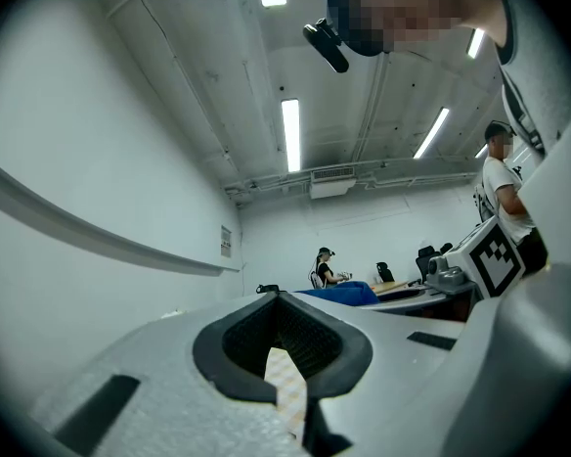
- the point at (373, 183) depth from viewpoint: 2.91 m
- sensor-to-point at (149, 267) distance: 1.03 m
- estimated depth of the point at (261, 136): 1.99 m
